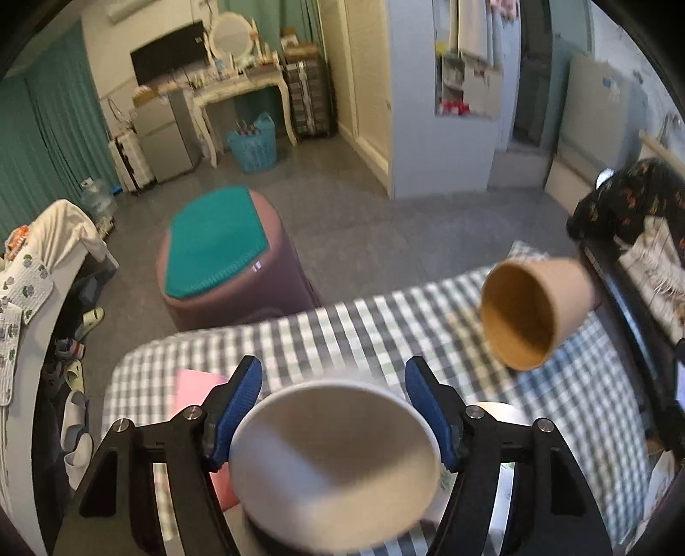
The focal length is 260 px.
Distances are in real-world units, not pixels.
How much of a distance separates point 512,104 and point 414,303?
143.7 centimetres

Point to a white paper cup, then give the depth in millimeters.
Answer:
(334, 466), 89 millimeters

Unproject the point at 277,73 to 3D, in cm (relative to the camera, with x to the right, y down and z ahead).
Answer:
(-41.8, -164.0, 142.6)

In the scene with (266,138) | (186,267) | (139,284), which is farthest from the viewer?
(266,138)

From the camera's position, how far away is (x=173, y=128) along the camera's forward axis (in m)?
1.575

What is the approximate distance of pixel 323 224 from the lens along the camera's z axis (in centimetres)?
117.7

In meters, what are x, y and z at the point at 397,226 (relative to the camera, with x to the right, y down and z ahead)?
(0.287, -0.297, 1.122)

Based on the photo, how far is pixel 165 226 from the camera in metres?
1.387

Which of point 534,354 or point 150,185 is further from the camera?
point 150,185

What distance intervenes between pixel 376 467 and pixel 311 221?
1.194 meters

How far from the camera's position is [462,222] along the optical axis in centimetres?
110.9

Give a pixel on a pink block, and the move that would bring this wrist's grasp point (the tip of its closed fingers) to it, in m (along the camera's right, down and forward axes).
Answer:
(193, 389), offset (-0.092, 0.029, 0.017)

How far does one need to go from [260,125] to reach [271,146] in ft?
0.607

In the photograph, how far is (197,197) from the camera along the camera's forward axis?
5.110 feet

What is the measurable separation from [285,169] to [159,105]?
51.73 inches

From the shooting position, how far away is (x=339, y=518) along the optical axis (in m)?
0.072

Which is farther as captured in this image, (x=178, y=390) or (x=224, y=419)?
(x=178, y=390)

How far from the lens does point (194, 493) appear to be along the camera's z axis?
41 mm

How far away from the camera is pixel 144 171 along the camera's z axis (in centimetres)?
173.9
